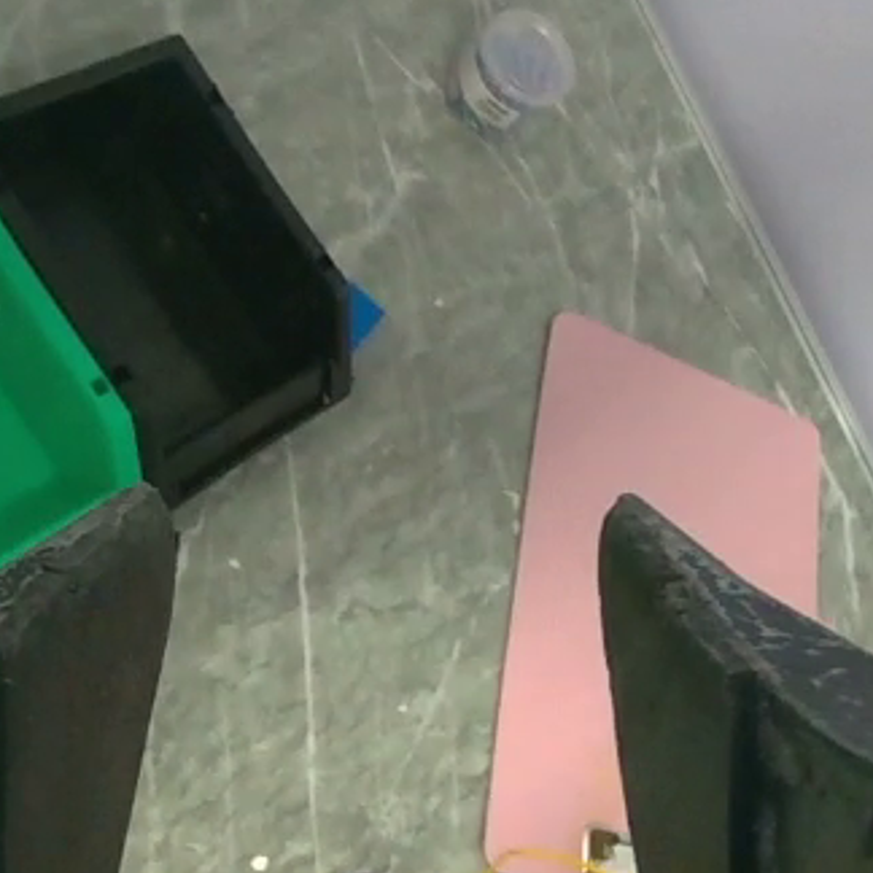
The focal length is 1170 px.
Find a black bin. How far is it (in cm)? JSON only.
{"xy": [184, 265], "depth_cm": 57.5}
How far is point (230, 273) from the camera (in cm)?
57.2
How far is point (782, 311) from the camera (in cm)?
79.4
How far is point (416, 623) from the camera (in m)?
0.579
